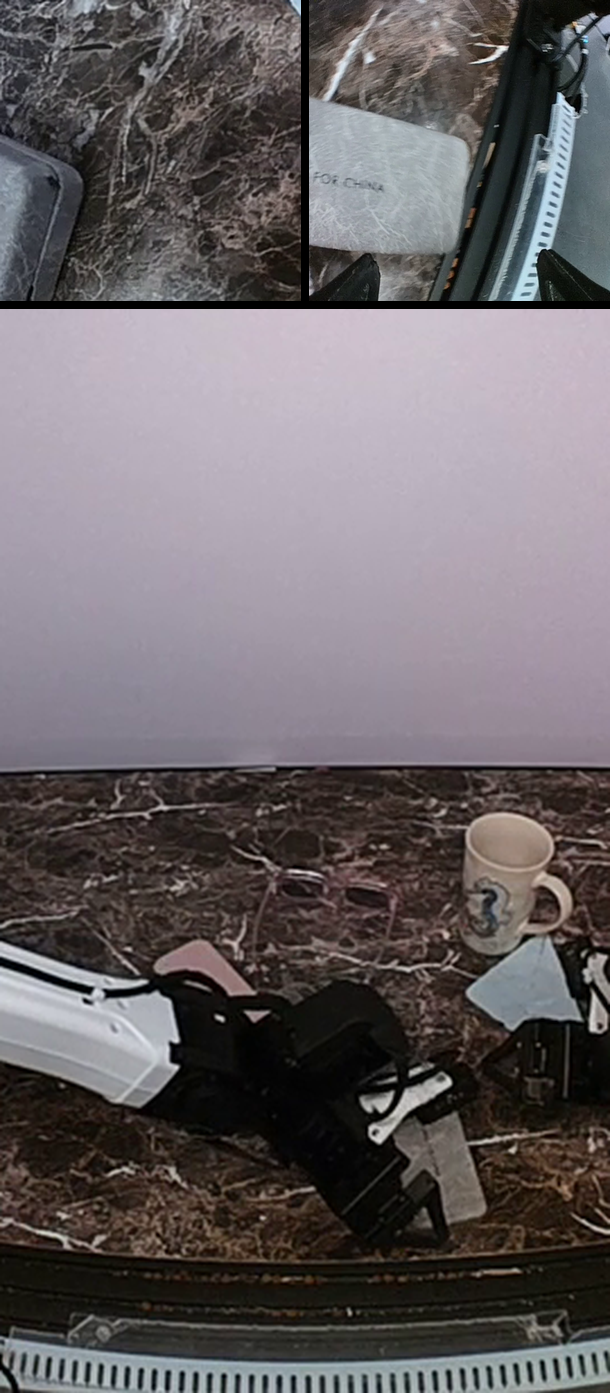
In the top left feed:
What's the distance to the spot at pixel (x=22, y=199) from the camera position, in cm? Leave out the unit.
14.7
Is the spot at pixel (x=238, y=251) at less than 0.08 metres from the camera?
no
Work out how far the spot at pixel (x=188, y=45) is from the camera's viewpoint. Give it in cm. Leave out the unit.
16.4
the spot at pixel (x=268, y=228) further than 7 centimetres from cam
yes
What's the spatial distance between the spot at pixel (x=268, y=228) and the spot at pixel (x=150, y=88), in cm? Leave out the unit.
6.2
